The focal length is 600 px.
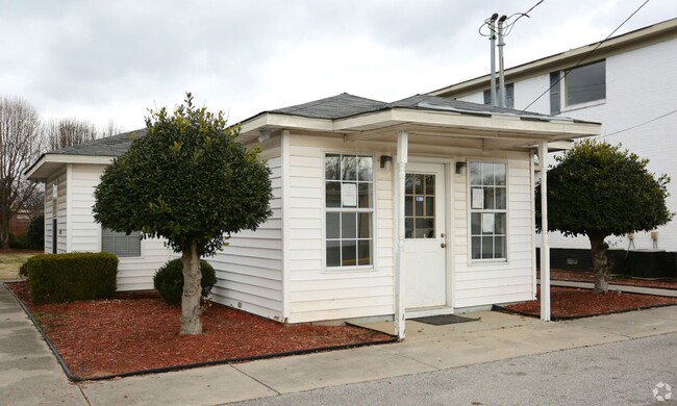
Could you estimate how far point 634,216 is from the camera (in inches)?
384

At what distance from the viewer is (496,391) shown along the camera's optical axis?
16.9 feet

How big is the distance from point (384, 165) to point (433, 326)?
229 centimetres

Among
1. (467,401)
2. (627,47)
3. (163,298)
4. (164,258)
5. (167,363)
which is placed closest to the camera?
(467,401)

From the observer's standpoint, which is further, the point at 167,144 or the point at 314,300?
the point at 314,300

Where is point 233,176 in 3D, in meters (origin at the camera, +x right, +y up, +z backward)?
(-1.16, 0.29, -6.63)

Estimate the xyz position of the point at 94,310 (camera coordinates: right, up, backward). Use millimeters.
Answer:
(-3837, -1694, -9438)

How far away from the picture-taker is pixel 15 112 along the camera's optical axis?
97.3 ft

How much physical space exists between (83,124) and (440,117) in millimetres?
29146

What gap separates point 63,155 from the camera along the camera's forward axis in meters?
11.4

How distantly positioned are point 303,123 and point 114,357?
3504mm

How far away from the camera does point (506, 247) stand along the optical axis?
9516mm

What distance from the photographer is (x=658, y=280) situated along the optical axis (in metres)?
14.1

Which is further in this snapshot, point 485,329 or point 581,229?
point 581,229

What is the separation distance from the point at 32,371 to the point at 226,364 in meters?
1.85

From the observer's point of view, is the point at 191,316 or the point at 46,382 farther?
the point at 191,316

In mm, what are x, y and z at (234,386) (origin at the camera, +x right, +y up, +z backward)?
(-910, -1614, -5273)

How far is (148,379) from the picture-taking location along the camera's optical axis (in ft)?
18.0

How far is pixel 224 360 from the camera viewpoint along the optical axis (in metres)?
6.10

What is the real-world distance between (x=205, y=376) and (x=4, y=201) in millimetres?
28698

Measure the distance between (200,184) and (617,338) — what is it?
5.32m

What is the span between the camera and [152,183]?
636 centimetres

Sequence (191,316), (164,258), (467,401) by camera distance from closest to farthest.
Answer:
1. (467,401)
2. (191,316)
3. (164,258)
